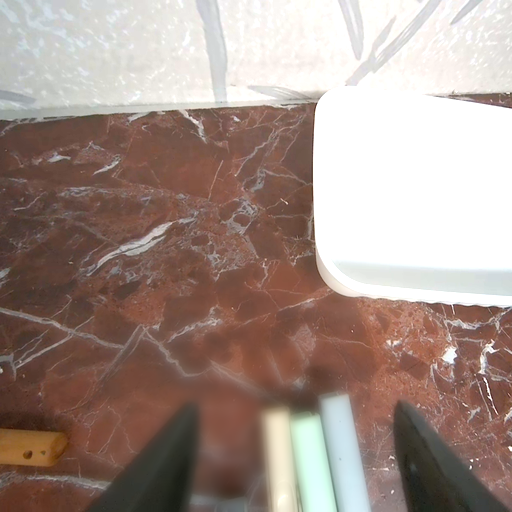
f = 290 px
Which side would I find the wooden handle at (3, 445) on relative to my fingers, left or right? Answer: left
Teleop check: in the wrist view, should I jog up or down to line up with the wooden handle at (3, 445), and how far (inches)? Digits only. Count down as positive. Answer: 5.6
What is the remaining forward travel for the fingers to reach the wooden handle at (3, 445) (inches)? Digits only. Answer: 3.0
